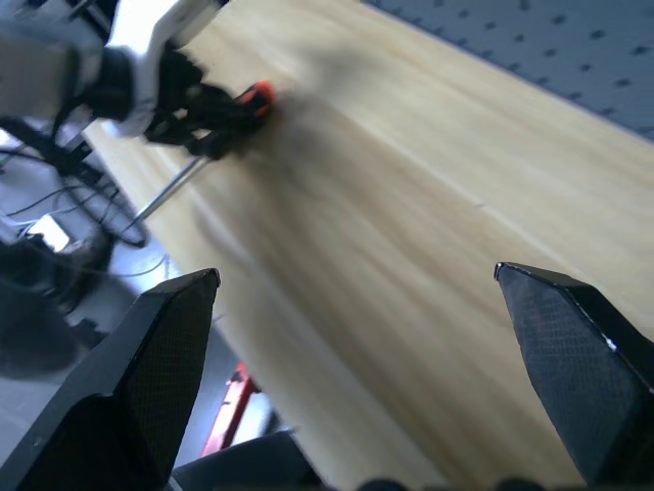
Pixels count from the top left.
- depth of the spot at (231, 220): 33.8 cm
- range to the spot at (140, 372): 6.5 cm
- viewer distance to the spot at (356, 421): 24.7 cm
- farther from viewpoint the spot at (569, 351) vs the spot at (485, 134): the spot at (485, 134)
